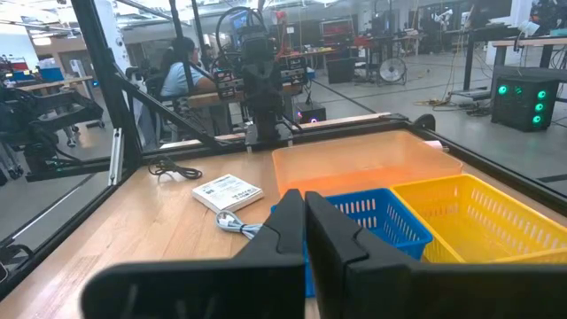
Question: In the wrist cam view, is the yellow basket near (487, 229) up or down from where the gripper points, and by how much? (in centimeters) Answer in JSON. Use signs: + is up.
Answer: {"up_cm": -14.1}

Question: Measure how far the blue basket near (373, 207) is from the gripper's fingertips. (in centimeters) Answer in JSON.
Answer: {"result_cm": 29.1}

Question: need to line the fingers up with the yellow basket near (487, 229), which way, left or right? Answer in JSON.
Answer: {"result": "right"}

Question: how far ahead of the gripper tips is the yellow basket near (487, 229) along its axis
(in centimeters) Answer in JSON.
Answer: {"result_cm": 19.1}

